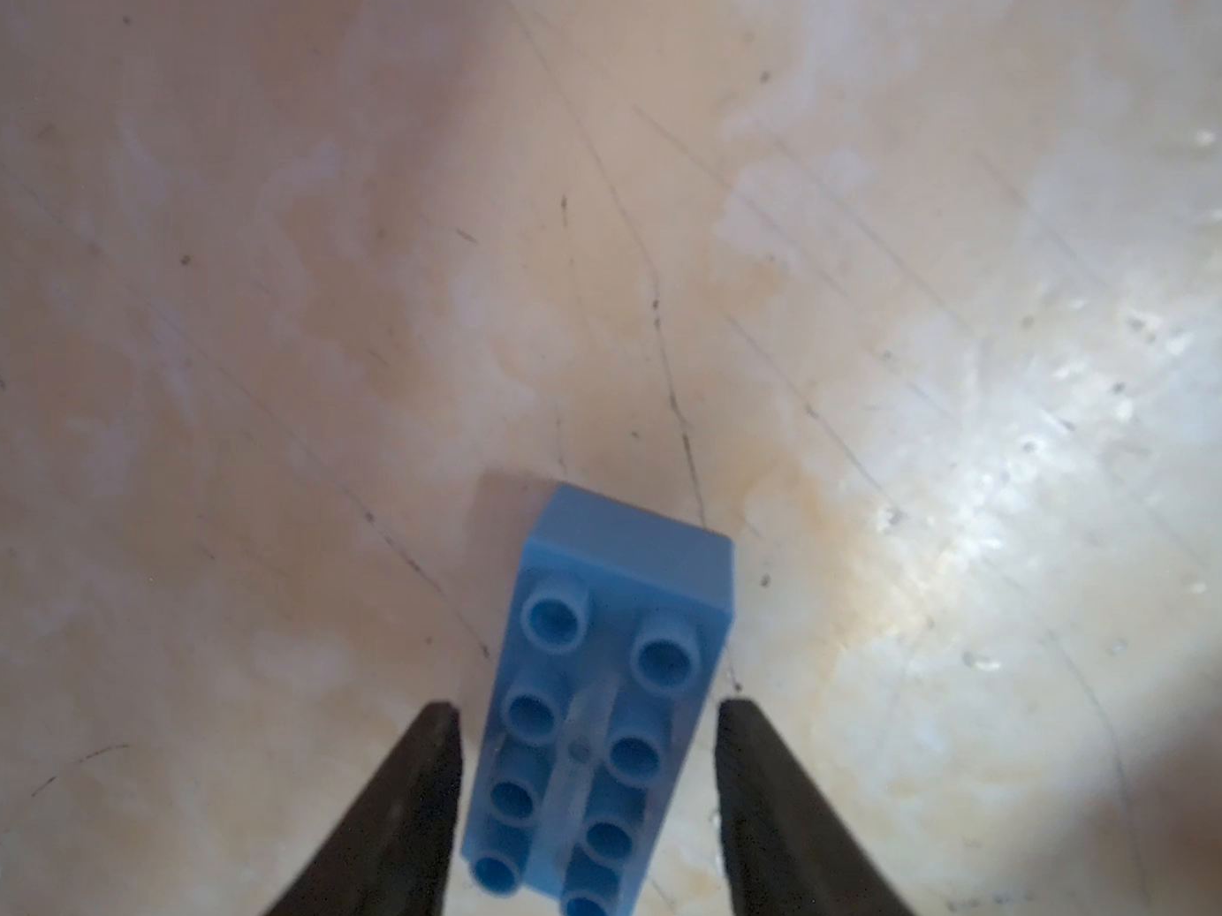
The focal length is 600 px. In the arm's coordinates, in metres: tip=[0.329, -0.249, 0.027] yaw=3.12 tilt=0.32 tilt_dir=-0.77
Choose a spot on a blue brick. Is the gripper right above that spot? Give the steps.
Blue brick: at (599, 699)
Where the gripper would land: (585, 734)
Gap right in the image ≈ 0.004 m
Gap up in the image ≈ 0.010 m
Image right, in the arm's axes = (cos(yaw), sin(yaw)) = (cos(3.12), sin(3.12)) = (-1.000, 0.022)
Image up, in the arm's axes = (-sin(yaw), cos(yaw)) = (-0.022, -1.000)
Move = gap right × image right + gap up × image up = 0.004 × (-1.000, 0.022) + 0.010 × (-0.022, -1.000) = (-0.004, -0.010) m
Target = tip + move = (0.329, -0.249) + (-0.004, -0.010) = (0.325, -0.259) m
Length of the move = √((-0.004)² + (-0.010)²) = 0.011 m
Lined up (within 0.02 m)? 0.011 < 0.02, so yes
